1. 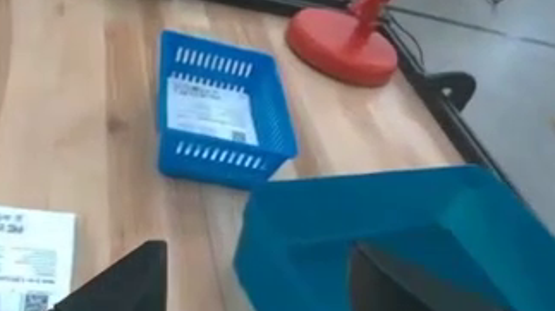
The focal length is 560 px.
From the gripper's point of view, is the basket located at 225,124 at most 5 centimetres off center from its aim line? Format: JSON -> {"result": false}
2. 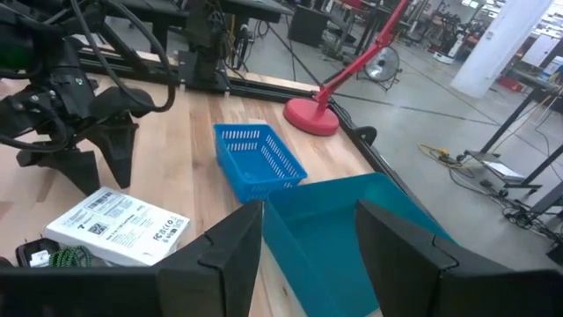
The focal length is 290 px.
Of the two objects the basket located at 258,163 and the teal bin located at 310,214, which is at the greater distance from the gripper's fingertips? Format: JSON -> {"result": "basket"}
